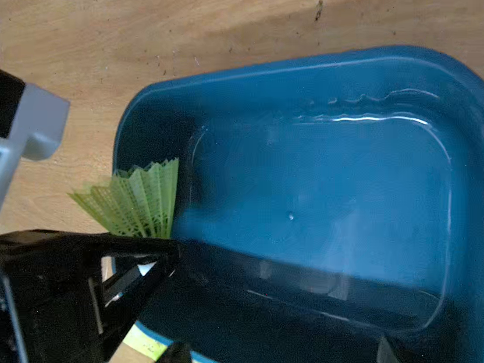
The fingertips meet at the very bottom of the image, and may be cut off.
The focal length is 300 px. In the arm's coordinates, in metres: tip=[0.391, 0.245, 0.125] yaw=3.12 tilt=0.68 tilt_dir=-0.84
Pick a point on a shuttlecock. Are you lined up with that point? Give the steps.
Shuttlecock: at (129, 203)
Where the gripper would land if lowered straight down: (359, 275)
Error right in the picture ≈ -0.131 m
Error up in the picture ≈ 0.043 m
Picture right, in the arm's axes = (cos(yaw), sin(yaw)) = (cos(3.12), sin(3.12)) = (-1.000, 0.022)
Picture up, in the arm's axes = (-sin(yaw), cos(yaw)) = (-0.022, -1.000)
Move = error right × picture right + error up × picture up = -0.131 × (-1.000, 0.022) + 0.043 × (-0.022, -1.000) = (0.130, -0.046) m
Target = tip + move = (0.391, 0.245) + (0.130, -0.046) = (0.521, 0.199) m
Distance to move = √(0.130² + (-0.046)²) = 0.138 m
Lined up (within 0.02 m)? 0.138 ≥ 0.02, so no
